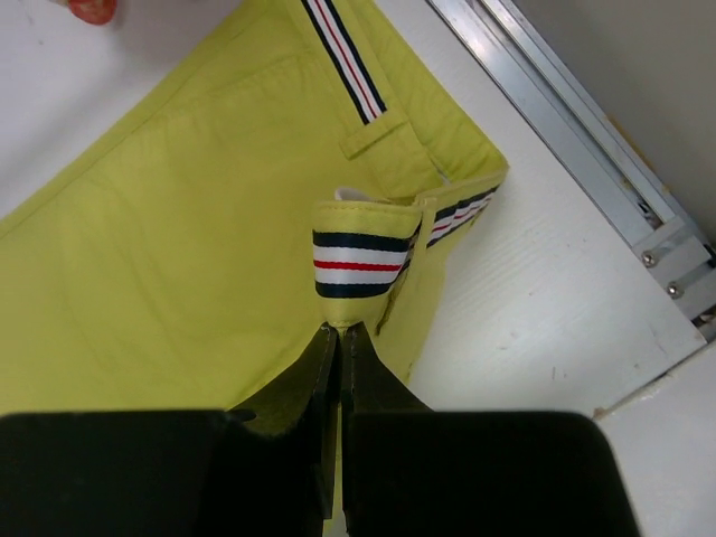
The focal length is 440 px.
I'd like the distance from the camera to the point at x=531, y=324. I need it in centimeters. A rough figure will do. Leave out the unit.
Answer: 34
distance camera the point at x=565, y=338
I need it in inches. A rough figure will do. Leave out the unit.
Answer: 13
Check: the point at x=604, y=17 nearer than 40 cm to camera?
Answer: yep
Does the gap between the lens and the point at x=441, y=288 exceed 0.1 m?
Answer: yep
